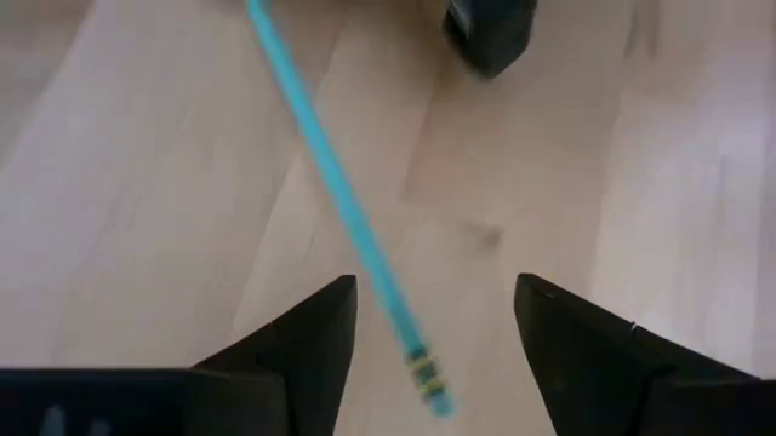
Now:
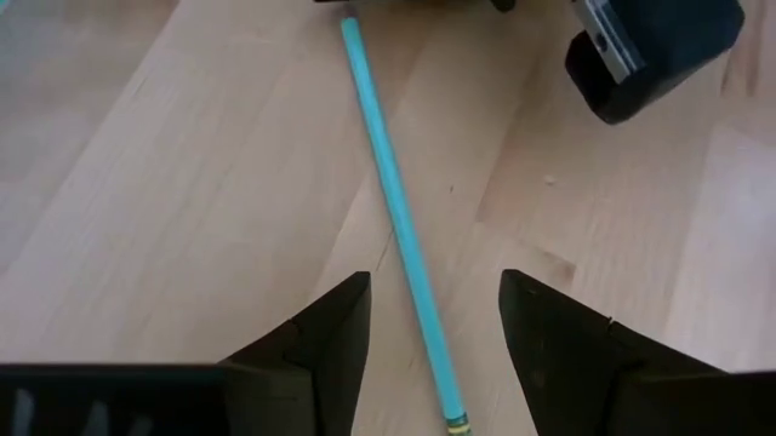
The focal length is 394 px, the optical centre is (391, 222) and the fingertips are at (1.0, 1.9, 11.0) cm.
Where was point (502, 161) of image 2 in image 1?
[424, 137]
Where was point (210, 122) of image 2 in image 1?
[131, 127]
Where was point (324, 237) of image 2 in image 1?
[252, 234]
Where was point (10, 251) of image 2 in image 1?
out of view
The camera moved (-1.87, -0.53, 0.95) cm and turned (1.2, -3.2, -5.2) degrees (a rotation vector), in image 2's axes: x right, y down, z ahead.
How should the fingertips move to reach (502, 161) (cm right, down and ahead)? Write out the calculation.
Same point in image 1: (424, 137)
Lens distortion: small
With the camera's turn undone = (424, 137) rotated by (-1.2, 3.2, 5.2) degrees = (453, 149)
Disparity in x = 453 - 502 = -49 px
Pixels from centre = 453 - 391 = 62 px
Depth = (focal length · move right - pixels from centre · move ahead) / disparity = (394 · (-1.87) - 62 · 0.95) / (-49) = (-736.78 - 58.9) / (-49) = -795.68 / (-49) = 16.2 cm
Right of the camera = (x - centre x) · depth / focal length = (502 - 391) · 16.2 / 394 = 4.6 cm
Down from the camera = (y - centre y) · depth / focal length = (161 - 222) · 16.2 / 394 = -2.5 cm
Offset = (right, down, depth) - fingertips = (4.6, -2.5, 16.2) - (1.0, 1.9, 11.0) = (3.6, -4.4, 5.2) cm
Between the fingers? no
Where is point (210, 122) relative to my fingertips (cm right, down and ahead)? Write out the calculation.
Same point in image 1: (131, 127)
Lens distortion: small
With the camera's turn undone = (131, 127) rotated by (-1.2, 3.2, 5.2) degrees = (172, 117)
Disparity in x = 172 - 210 = -38 px
Pixels from centre = 172 - 391 = -219 px
Depth = (focal length · move right - pixels from centre · move ahead) / disparity = (394 · (-1.87) - (-219) · 0.95) / (-38) = (-736.78 - (-208.05)) / (-38) = -528.73 / (-38) = 13.9 cm
Right of the camera = (x - centre x) · depth / focal length = (210 - 391) · 13.9 / 394 = -6.4 cm
Down from the camera = (y - centre y) · depth / focal length = (122 - 222) · 13.9 / 394 = -3.5 cm
Offset = (right, down, depth) - fingertips = (-6.4, -3.5, 13.9) - (1.0, 1.9, 11.0) = (-7.4, -5.4, 2.9) cm
Between the fingers? no
